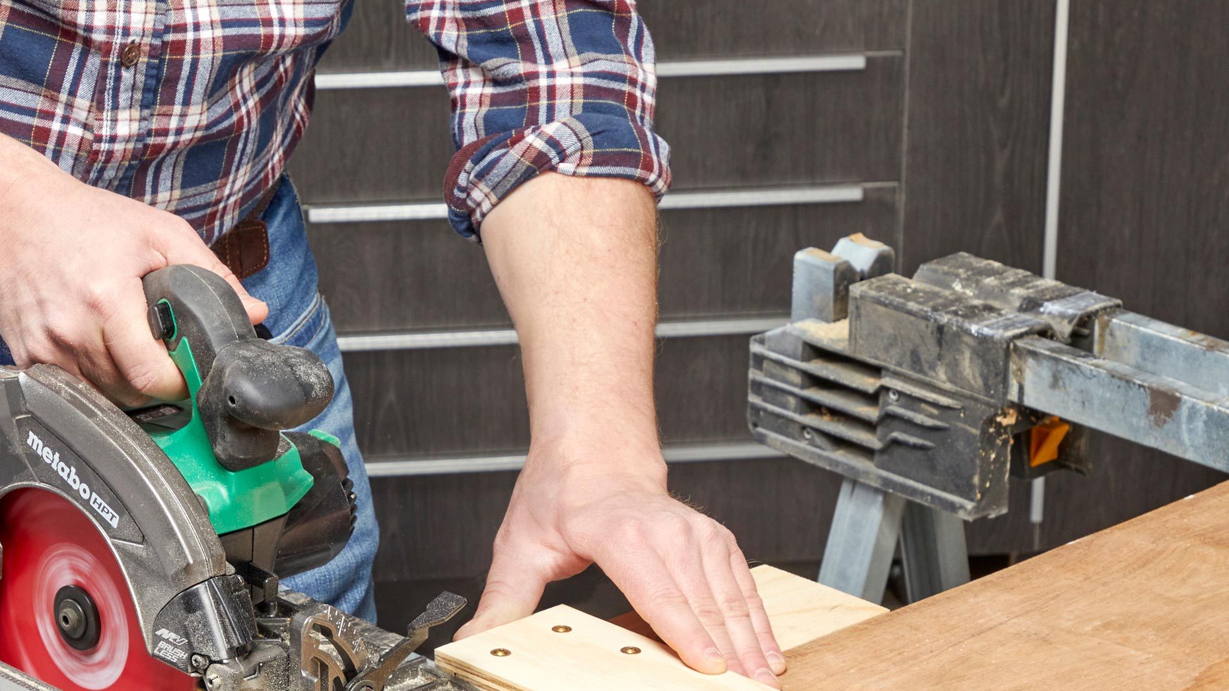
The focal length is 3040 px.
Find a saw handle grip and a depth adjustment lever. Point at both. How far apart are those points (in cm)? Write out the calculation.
Saw handle grip: pixel (234, 366), depth ≈ 151.4 cm
Depth adjustment lever: pixel (397, 655), depth ≈ 160.5 cm
Difference across the image ≈ 16.3 cm
Depth difference = 160.5 − 151.4 = 9.1 cm
Total distance = √(difference across the image² + depth difference²) = √(16.3² + 9.1²) = 18.7 cm
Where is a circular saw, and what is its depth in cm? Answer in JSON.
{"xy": [154, 566], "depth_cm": 153.5}
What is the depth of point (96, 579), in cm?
161.4
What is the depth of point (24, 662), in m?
1.692
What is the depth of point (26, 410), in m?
1.591
